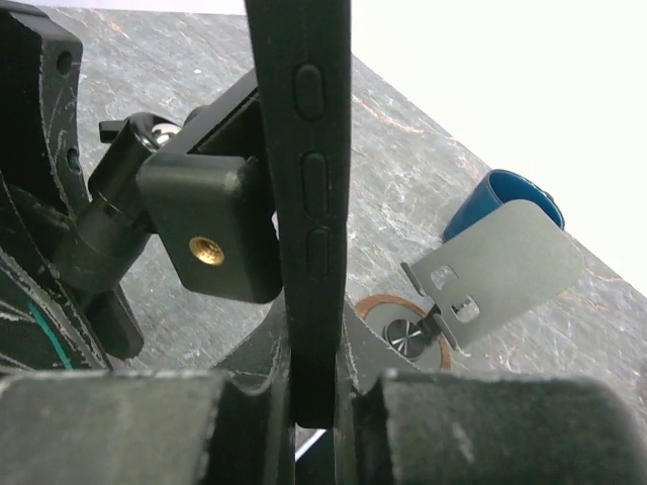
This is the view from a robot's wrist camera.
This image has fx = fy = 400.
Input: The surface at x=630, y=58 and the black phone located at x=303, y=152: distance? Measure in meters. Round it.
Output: 0.60
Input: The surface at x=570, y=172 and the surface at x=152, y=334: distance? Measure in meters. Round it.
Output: 0.58
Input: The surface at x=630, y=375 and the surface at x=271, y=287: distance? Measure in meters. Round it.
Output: 0.47
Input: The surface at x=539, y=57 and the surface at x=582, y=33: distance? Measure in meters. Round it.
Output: 0.05
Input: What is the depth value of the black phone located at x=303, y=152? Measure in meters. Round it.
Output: 0.06
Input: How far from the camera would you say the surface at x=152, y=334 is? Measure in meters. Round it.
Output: 0.26
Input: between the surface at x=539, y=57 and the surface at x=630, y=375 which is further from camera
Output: surface at x=539, y=57
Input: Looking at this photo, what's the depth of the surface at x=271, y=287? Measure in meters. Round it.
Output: 0.09
